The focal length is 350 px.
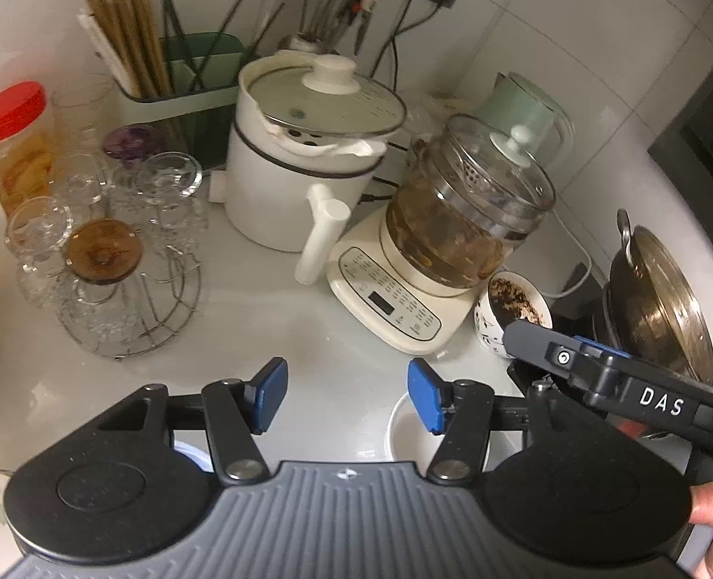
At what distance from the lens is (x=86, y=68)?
0.25 m

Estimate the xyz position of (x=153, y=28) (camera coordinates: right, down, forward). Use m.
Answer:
(-0.207, -0.269, 0.239)

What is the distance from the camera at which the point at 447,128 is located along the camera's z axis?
313 mm

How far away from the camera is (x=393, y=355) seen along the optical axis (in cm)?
39.5

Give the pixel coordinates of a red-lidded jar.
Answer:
(16,144)

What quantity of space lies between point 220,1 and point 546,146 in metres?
0.62

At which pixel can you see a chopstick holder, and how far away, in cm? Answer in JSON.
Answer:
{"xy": [181, 79], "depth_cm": 30.5}

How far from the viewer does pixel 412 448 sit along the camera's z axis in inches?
13.18

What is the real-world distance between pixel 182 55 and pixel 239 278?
0.906ft

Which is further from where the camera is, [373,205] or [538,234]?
[538,234]

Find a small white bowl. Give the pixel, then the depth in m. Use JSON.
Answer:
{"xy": [408, 435], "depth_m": 0.338}

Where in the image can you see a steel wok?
(655, 304)

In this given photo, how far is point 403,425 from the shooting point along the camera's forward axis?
0.33m

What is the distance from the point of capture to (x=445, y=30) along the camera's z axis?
1.941ft

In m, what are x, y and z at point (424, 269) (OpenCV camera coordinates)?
(0.076, -0.022, 0.388)

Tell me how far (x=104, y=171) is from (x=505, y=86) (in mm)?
642

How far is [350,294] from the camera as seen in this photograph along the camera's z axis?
375 mm

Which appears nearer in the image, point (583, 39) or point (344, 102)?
point (344, 102)

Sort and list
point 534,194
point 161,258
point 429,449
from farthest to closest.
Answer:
point 429,449 > point 534,194 > point 161,258

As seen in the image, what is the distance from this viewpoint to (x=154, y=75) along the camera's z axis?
278 mm

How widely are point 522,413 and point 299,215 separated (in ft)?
1.00
